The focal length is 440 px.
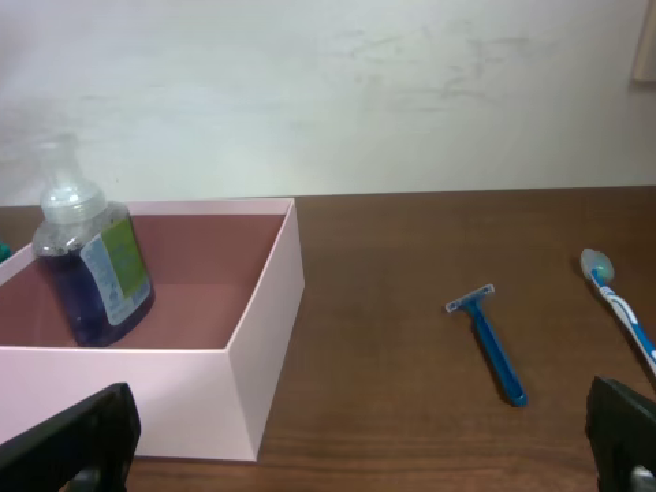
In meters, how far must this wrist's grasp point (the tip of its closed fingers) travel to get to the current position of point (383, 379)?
0.239

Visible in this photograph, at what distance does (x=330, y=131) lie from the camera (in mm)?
591

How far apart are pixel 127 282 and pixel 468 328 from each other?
285 mm

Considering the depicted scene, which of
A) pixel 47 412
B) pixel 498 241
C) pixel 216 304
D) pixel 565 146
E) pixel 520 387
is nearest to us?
pixel 47 412

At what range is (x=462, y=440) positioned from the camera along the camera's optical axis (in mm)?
273

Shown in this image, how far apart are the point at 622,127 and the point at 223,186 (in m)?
0.547

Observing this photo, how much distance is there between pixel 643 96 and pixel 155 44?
0.614 m

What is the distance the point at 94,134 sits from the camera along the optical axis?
61.5 cm

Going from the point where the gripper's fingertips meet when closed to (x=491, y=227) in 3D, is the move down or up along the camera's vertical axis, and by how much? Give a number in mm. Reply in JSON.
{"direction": "up", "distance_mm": 56}

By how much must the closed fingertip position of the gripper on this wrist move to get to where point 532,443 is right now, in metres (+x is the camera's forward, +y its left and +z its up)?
(0.172, -0.122, -0.088)

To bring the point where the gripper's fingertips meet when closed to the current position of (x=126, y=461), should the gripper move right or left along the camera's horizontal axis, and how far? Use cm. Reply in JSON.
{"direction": "left", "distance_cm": 4.7}

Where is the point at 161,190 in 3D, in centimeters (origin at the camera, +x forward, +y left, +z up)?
(65.3, 24.0, 8.0)

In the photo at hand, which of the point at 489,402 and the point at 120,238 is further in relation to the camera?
the point at 120,238

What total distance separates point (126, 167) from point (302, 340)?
42.2cm

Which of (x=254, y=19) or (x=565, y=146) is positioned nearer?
(x=254, y=19)

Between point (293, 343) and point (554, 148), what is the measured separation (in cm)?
45.0

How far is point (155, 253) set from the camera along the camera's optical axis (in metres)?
0.413

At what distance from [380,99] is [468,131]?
0.125m

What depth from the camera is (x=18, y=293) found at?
338mm

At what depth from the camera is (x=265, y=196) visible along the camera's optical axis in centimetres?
64.6

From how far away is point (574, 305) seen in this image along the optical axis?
14.96 inches

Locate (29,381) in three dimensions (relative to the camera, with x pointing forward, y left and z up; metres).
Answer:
(0.248, 0.162, -0.074)

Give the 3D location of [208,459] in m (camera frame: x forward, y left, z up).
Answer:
(0.272, 0.072, -0.130)

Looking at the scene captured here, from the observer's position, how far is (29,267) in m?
0.349

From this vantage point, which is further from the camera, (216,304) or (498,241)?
(498,241)

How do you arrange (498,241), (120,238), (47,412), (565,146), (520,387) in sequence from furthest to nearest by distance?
(565,146)
(498,241)
(120,238)
(520,387)
(47,412)

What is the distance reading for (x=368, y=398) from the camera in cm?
30.8
